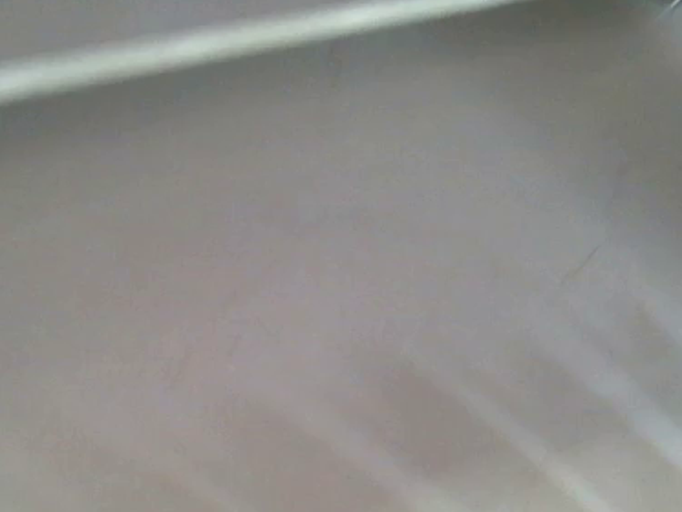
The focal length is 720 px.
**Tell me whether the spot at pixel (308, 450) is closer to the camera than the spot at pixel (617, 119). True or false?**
true

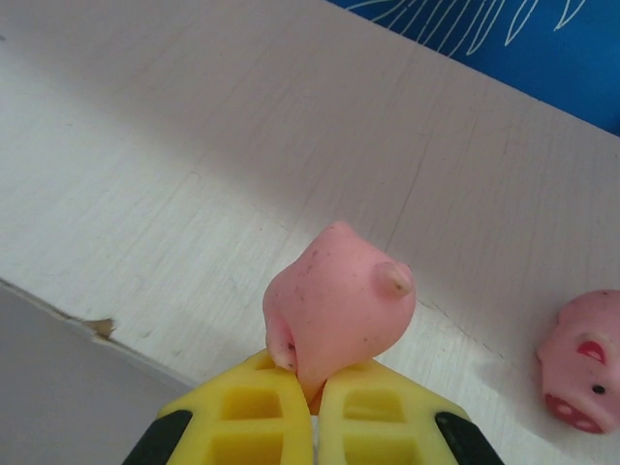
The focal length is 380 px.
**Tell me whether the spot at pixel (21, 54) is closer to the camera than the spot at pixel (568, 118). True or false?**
true

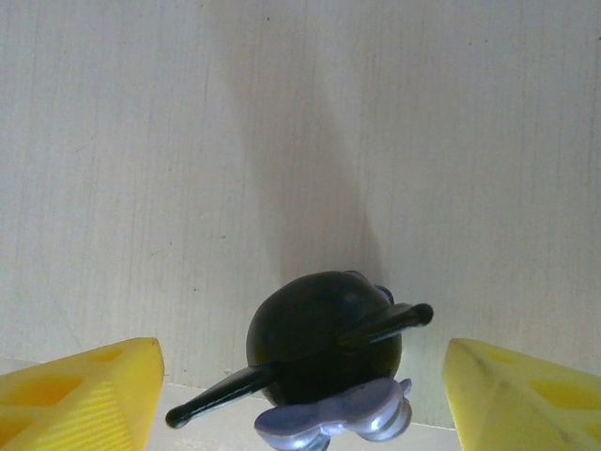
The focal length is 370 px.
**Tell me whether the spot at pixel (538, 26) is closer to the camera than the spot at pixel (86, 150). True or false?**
true

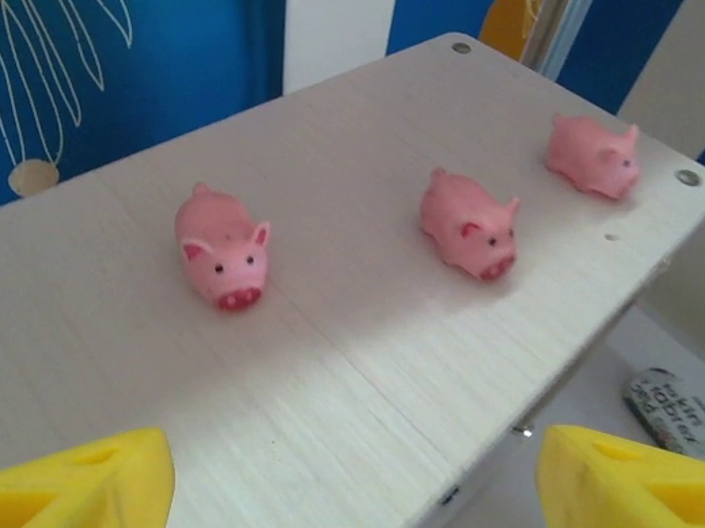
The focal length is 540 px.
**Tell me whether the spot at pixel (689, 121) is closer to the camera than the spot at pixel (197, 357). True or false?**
false

